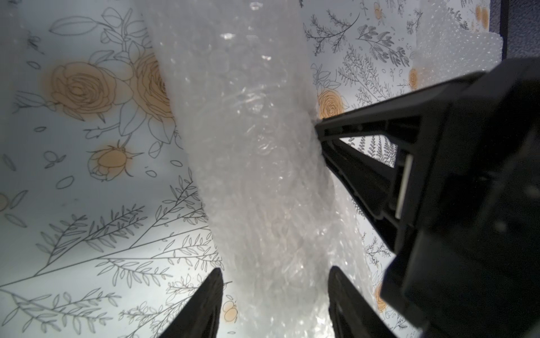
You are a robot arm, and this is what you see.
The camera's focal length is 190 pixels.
Looking at this photo, is the point at [181, 291] or the point at [441, 15] farther from where the picture was taken?
1: the point at [441, 15]
2: the point at [181, 291]
Answer:
1
Estimate the true distance between the point at [441, 15] and the point at [354, 20].
1: 20 centimetres
2: 10 centimetres
3: 7 centimetres
4: 14 centimetres
Answer:
1
For this image, determine the depth of the point at [143, 102].
1: 57 centimetres
2: 12 centimetres
3: 20 centimetres
4: 34 centimetres
Answer:
2
For this image, determine the depth of the point at [47, 26].
1: 5 centimetres
2: 10 centimetres
3: 2 centimetres
4: 19 centimetres
Answer:
2
Which is closest to the camera between the point at [352, 82] and the point at [50, 237]?
1: the point at [352, 82]
2: the point at [50, 237]
Answer:
2
How far away does the point at [354, 20] sit from the point where this was shot?
1: 12 centimetres
2: 21 centimetres
Answer:
2
